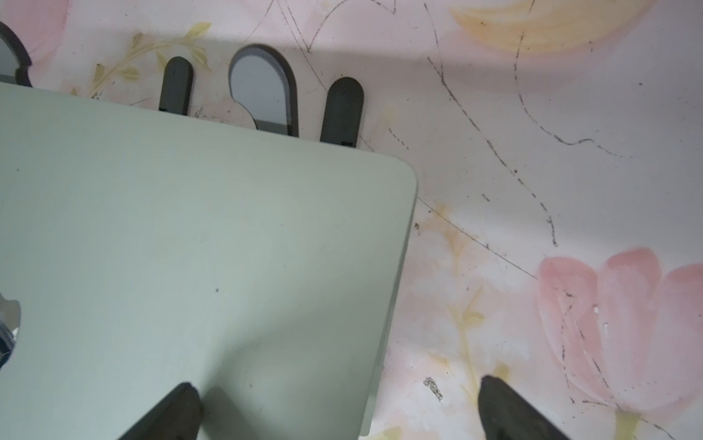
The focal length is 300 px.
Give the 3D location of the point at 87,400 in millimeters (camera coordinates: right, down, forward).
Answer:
(-98, 62, 105)

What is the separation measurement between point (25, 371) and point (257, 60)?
14.8 centimetres

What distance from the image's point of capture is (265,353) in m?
0.10

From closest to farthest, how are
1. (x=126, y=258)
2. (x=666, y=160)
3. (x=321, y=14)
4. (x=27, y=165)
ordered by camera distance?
(x=126, y=258)
(x=27, y=165)
(x=666, y=160)
(x=321, y=14)

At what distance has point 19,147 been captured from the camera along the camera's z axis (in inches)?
5.70

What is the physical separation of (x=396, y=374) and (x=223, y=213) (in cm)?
18.8

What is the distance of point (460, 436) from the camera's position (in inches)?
8.92

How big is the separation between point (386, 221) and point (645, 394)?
0.734 feet

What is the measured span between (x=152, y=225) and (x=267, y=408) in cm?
8.1

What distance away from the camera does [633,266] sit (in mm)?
201

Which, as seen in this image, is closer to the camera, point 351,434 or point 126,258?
point 351,434

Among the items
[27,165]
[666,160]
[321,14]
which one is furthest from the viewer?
[321,14]

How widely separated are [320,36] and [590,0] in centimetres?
18.6

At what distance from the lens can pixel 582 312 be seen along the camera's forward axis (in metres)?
0.21

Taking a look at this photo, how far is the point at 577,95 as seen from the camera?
8.16 inches

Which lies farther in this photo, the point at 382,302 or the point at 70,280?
the point at 70,280

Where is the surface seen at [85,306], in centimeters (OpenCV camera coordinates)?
(-10.8, 3.3, 11.6)

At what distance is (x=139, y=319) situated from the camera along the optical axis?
11.1 cm

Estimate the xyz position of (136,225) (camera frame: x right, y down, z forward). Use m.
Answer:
(-0.090, 0.002, 0.121)

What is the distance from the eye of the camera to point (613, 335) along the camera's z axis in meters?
0.20

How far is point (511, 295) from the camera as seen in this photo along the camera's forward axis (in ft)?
0.71

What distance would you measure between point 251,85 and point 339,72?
5.47 inches

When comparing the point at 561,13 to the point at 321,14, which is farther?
the point at 321,14
